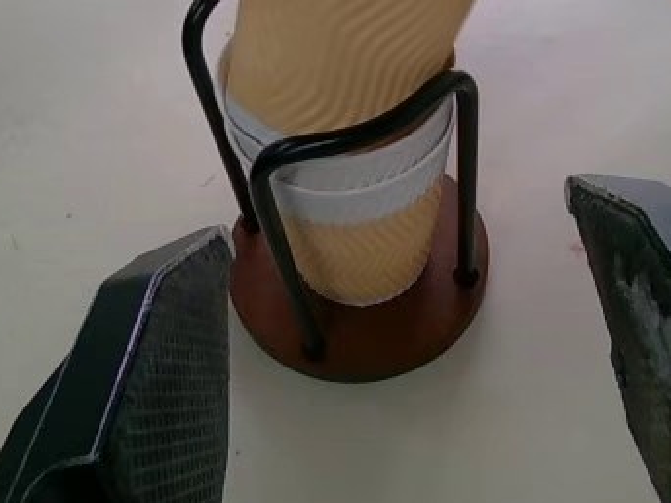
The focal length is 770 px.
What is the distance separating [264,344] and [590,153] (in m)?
0.17

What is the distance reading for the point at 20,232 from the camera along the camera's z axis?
0.32m

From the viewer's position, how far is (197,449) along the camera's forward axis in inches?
3.31

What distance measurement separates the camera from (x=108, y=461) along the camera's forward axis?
0.06 meters

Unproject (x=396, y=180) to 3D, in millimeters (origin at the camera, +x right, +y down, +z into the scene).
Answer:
(18, -21, 223)

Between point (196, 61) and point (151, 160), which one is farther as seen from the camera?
point (151, 160)

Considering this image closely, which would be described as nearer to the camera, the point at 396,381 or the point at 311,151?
the point at 311,151

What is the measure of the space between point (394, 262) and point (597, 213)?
17.6 cm

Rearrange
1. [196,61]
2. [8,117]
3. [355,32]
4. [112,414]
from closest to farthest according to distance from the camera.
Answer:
[112,414]
[355,32]
[196,61]
[8,117]

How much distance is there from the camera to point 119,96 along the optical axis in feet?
1.19

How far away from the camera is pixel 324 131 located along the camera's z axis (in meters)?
0.20

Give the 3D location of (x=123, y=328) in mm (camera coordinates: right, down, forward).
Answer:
(-20, 7, 74)

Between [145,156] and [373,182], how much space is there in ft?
0.51

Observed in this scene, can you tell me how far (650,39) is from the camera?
0.37m

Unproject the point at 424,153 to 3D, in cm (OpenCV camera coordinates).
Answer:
(2.6, -2.9, 22.1)

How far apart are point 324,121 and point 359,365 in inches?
4.26

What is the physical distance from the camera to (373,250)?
253 mm

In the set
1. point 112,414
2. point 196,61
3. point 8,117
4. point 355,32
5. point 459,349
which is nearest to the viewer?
point 112,414

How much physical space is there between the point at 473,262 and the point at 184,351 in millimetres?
214

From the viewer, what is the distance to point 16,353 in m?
0.29

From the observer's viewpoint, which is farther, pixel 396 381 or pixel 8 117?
pixel 8 117

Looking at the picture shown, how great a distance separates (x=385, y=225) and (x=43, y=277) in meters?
0.15

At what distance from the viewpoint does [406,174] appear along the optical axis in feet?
0.73
